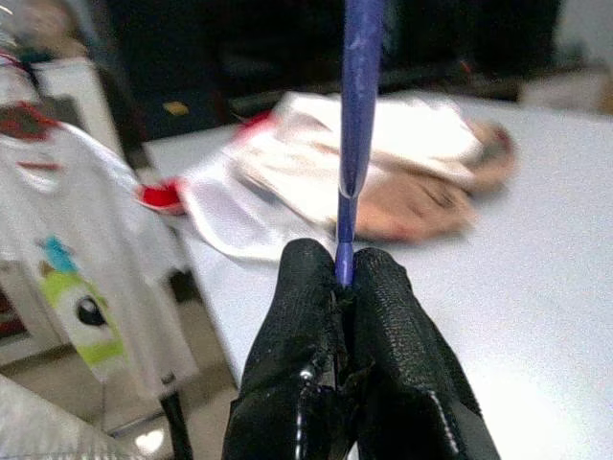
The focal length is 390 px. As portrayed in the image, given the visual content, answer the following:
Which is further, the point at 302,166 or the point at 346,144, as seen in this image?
the point at 302,166

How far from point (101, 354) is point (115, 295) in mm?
232

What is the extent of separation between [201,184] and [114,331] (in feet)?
1.872

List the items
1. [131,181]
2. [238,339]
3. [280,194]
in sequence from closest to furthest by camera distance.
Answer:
1. [238,339]
2. [280,194]
3. [131,181]

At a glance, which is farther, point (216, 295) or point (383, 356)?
point (216, 295)

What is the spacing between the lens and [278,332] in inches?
2.57

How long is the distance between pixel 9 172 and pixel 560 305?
83.8 cm

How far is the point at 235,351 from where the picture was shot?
276 millimetres

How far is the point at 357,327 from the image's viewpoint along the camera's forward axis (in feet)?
0.240

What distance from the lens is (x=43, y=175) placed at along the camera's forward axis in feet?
2.235

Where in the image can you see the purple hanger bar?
(357, 114)

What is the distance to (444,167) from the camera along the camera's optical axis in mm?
418

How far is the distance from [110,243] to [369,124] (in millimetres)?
736

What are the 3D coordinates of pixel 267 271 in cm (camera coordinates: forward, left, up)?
(36.0, 3.7, -4.3)

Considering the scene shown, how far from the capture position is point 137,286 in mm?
730

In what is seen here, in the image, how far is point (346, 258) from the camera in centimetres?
9.0

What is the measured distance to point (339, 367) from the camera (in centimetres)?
6.5

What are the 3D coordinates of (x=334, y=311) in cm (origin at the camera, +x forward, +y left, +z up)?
(7.3, -0.5, -1.6)
